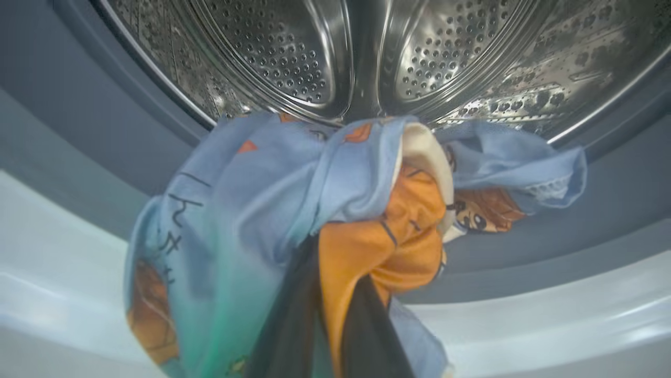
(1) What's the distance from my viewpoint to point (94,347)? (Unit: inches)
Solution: Looks like 5.3in.
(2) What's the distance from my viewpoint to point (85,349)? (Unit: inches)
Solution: Looks like 5.2in.
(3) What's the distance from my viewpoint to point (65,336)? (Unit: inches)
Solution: Looks like 5.0in.
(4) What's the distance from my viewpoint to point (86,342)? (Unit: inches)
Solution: Looks like 5.2in.
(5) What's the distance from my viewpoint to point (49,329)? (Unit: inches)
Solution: Looks like 4.9in.
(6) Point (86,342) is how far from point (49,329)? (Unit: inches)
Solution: Straight line: 0.7in.
